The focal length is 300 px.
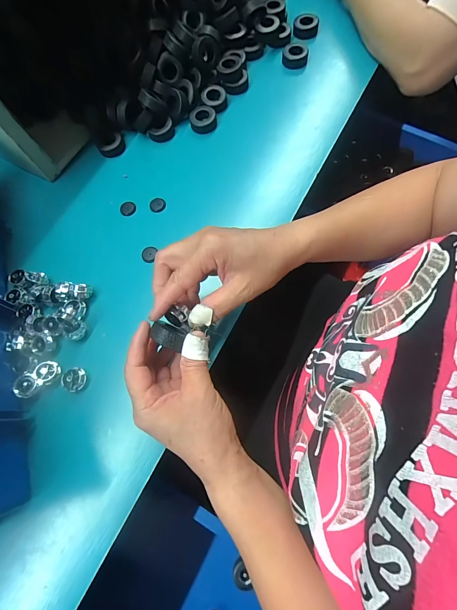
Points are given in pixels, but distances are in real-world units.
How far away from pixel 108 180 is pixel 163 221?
4.75 inches

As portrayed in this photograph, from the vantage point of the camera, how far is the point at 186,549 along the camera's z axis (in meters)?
0.51

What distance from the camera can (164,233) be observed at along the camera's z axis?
39.3cm

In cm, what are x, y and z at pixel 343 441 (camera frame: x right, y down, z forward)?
(7.1, 8.5, 18.8)

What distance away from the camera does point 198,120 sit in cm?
44.6

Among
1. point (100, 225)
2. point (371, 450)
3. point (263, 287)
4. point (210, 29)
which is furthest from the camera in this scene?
point (210, 29)

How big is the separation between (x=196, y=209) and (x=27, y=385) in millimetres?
284

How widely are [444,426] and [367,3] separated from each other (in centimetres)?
61.6

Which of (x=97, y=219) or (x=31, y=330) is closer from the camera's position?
(x=31, y=330)

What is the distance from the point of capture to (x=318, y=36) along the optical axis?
1.661 feet

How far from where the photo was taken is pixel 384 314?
215mm

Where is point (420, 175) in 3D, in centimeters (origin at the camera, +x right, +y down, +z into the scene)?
(19.9, -13.5, 31.5)

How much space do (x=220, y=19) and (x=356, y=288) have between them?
1.630 ft

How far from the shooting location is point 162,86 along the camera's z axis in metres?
0.46

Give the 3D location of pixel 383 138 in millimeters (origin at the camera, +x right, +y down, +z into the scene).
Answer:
(356, -382, 695)

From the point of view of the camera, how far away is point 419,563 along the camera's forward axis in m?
0.13

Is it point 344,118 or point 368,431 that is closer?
point 368,431

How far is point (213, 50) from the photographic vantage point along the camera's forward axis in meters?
0.46

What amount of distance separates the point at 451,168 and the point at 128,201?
0.38 m

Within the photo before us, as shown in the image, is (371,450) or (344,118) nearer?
(371,450)

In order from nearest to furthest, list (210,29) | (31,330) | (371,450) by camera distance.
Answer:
(371,450), (31,330), (210,29)

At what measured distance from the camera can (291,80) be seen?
0.47 metres

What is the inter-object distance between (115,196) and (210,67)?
0.839ft
